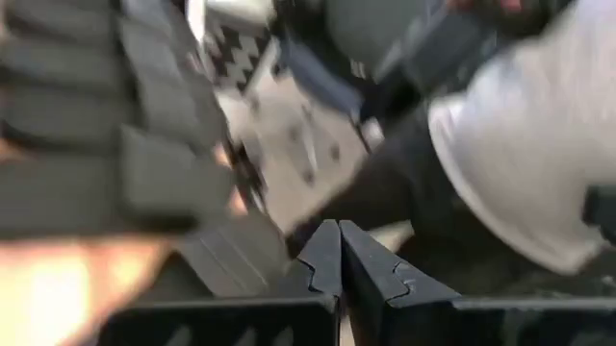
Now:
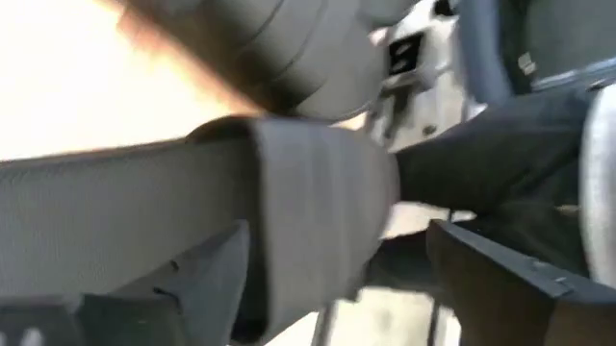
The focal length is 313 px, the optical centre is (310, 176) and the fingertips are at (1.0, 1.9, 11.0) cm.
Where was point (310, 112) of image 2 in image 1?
[203, 216]
